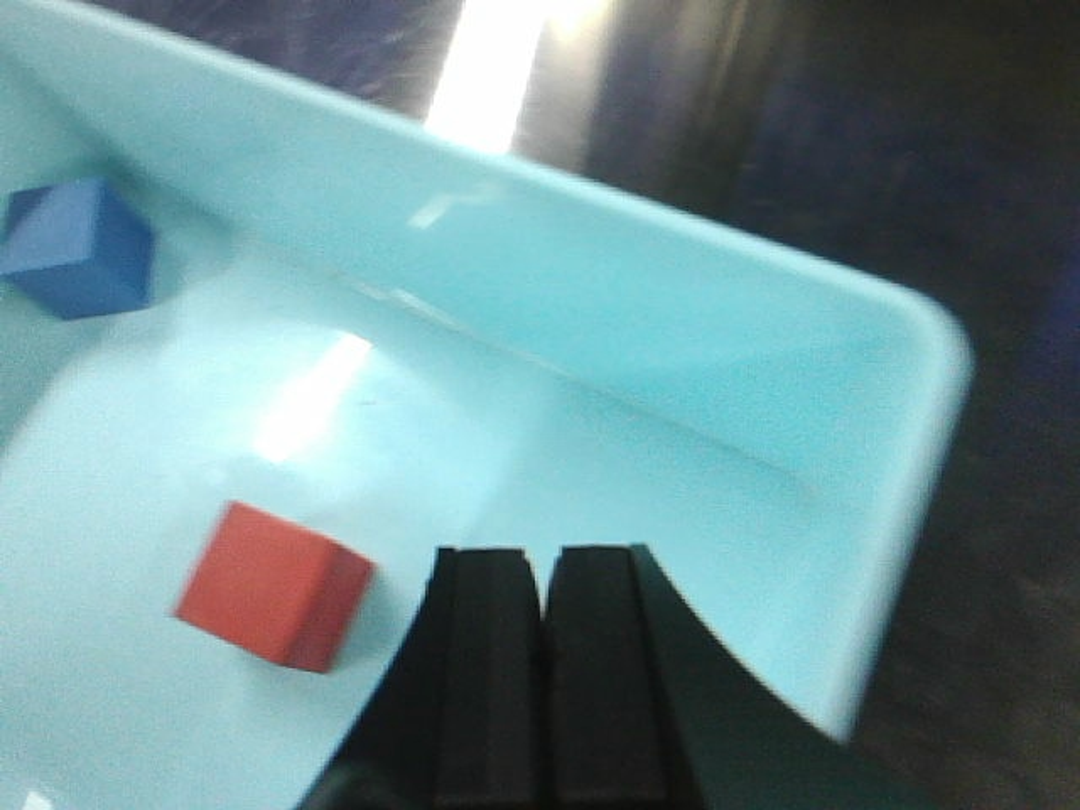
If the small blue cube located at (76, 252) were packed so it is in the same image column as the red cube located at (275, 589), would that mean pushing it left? No
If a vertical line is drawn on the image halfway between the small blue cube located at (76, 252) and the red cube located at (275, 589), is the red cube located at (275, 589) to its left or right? Right
